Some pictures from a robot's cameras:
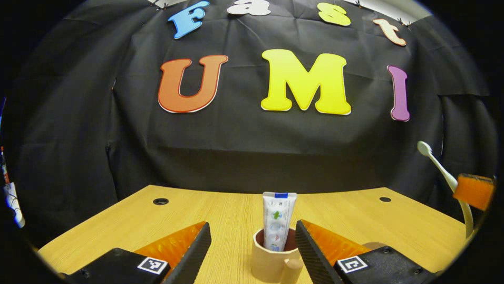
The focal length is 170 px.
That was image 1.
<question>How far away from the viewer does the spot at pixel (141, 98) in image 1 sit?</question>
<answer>57.3 cm</answer>
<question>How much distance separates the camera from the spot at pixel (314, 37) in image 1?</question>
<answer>57.0 cm</answer>
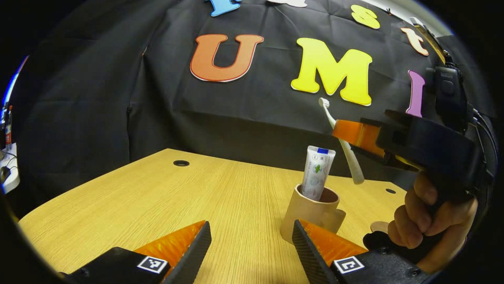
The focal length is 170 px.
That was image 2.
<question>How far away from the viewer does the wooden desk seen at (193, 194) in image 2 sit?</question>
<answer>31.7 cm</answer>
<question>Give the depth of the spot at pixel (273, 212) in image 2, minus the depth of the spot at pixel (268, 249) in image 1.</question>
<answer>11.3 cm</answer>
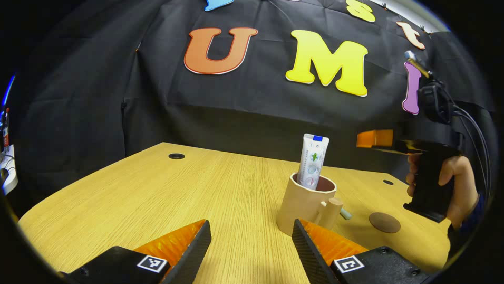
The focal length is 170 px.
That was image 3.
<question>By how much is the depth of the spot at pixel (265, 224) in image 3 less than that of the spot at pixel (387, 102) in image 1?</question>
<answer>29.0 cm</answer>
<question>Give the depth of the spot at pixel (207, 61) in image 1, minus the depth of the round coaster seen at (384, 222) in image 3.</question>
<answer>36.3 cm</answer>
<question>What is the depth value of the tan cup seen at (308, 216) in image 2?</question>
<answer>19.6 cm</answer>
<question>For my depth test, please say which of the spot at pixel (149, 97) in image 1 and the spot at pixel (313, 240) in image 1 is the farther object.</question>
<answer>the spot at pixel (149, 97) in image 1</answer>
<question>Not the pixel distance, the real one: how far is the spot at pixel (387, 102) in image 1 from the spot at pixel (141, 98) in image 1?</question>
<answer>102.3 cm</answer>
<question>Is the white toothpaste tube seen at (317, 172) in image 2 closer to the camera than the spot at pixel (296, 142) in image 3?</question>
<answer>yep</answer>
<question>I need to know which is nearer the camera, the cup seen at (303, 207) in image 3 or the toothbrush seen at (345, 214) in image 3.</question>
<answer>the cup</answer>
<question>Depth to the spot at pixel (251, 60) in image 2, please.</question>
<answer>59.1 cm</answer>
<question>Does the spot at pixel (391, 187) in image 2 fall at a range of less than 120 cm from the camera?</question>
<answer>yep</answer>
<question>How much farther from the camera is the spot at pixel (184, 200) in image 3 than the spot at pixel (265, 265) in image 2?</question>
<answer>10.7 cm</answer>
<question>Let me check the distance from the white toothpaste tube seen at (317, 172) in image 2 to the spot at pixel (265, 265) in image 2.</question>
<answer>15.9 cm</answer>
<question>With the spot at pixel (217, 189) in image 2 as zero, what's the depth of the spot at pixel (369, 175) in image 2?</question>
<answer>25.8 cm</answer>
